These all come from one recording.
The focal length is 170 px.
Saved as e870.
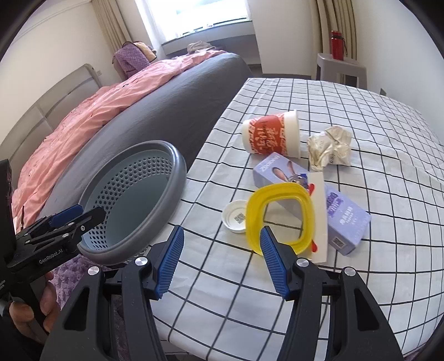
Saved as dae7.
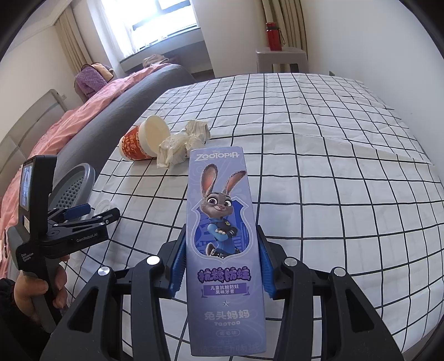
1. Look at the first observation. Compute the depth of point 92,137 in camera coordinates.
0.446m
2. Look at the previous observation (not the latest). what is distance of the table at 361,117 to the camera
0.270m
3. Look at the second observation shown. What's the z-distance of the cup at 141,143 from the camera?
0.233m
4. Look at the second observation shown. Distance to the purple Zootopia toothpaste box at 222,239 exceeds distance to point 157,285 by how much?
0.032m
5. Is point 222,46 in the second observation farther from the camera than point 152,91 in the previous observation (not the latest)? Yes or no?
yes
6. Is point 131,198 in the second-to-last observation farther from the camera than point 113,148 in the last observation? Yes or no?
no
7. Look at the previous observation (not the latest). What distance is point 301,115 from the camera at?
0.310m
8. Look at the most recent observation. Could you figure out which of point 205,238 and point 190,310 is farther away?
point 205,238
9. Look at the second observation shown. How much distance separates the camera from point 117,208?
0.227m
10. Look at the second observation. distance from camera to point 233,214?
0.104m
